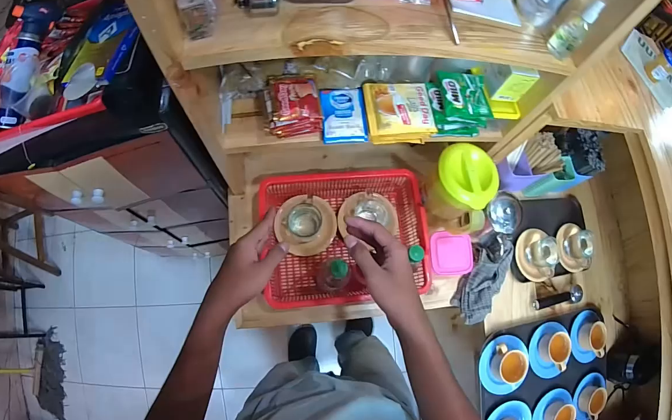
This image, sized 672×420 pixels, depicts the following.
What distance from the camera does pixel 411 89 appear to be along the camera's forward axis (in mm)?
579

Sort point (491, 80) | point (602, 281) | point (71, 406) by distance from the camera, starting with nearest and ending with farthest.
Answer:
1. point (491, 80)
2. point (602, 281)
3. point (71, 406)

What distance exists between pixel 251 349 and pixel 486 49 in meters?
1.387

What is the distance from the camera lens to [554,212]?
34.13 inches

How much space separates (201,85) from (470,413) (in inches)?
22.88

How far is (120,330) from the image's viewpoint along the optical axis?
53.82 inches

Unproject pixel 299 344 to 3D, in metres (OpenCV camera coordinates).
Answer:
(-0.156, 0.566, 1.423)

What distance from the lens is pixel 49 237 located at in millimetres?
1361

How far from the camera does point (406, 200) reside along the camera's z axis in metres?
0.816

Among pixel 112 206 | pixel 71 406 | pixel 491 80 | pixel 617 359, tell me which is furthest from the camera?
pixel 71 406

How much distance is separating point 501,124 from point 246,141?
0.477 metres

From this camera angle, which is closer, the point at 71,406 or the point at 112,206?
the point at 112,206

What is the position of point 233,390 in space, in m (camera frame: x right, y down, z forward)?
(-0.456, 0.796, 1.391)

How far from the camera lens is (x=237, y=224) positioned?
794mm

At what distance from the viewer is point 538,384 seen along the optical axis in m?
0.717

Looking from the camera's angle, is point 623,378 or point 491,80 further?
point 623,378

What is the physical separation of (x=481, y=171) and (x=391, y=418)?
1.500 ft

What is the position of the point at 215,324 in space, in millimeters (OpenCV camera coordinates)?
(-152, 143, 414)

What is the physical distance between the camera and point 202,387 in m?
0.398

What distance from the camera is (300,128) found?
0.557m

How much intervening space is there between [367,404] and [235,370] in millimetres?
1165

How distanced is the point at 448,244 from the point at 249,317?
1.534 ft

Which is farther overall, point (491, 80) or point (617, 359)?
point (617, 359)
